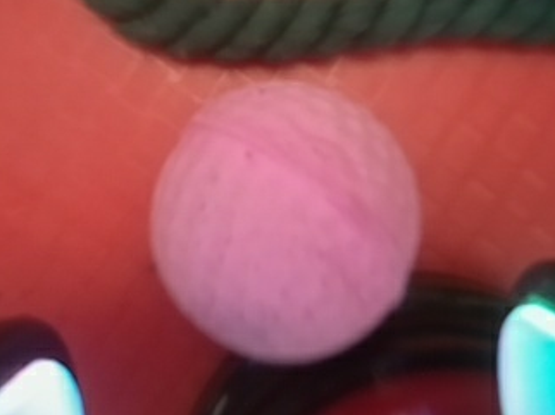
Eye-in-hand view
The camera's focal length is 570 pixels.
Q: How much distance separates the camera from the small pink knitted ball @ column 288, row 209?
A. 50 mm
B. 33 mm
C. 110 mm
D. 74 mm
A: D
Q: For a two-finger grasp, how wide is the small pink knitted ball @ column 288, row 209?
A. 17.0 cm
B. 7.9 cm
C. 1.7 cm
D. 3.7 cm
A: D
